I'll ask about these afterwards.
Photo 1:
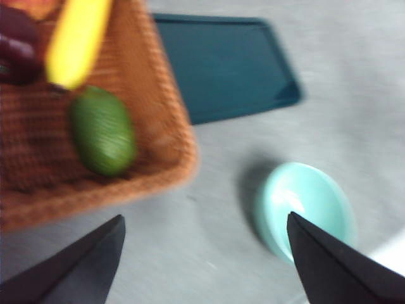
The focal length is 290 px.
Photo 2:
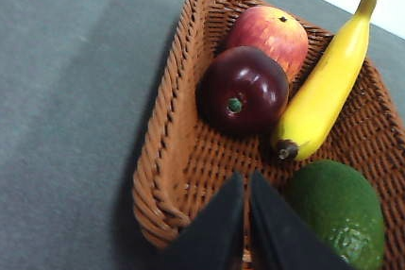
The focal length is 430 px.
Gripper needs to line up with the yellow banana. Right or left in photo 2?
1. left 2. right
2

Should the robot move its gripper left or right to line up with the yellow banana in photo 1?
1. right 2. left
2

